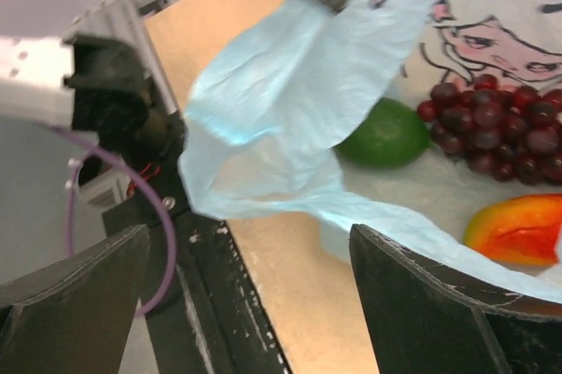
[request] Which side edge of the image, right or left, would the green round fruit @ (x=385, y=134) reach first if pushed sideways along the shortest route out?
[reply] Right
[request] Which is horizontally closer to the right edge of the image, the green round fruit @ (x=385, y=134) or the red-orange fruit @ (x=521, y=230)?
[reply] The red-orange fruit
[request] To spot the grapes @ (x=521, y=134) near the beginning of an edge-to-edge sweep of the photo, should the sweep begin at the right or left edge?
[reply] Right
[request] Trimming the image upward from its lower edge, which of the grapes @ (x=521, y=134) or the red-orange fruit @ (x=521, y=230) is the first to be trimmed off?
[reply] The red-orange fruit
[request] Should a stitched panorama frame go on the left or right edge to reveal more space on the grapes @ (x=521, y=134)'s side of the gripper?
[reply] Right
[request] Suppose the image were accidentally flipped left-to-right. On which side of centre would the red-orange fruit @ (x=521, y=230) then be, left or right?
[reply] Left
